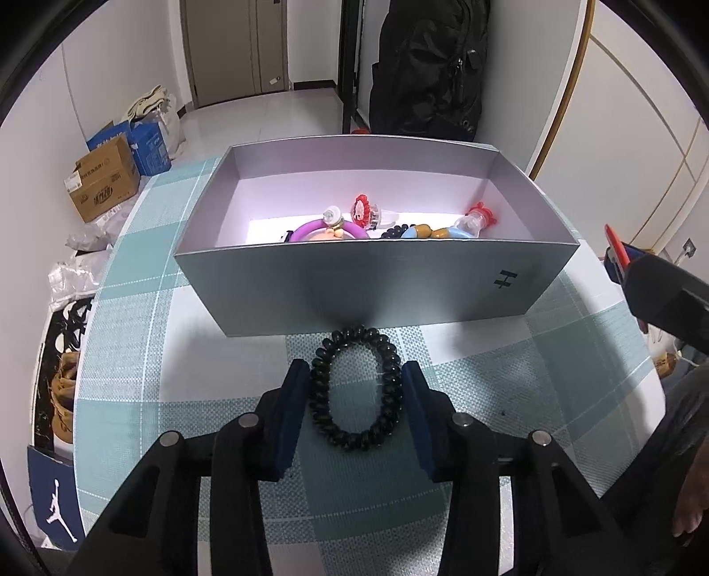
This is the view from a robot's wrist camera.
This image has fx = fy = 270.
If you measured straight from the spot at 150,305 to the spot at 486,443 with a ruler, what would you get?
0.187m.

Checking: how far is the spot at 150,305 from my camera right now?
0.139m.

Which has more distance from the camera: the spot at 486,443 or the spot at 411,322?
The spot at 411,322.

Work out how far the spot at 287,313 is from the camera's viewpoint.
0.120m.

So is the spot at 392,139 further from the camera than 0.07m, would you say? (Y/N)
Y.

What distance separates the spot at 453,342 from the camera?
0.138m.

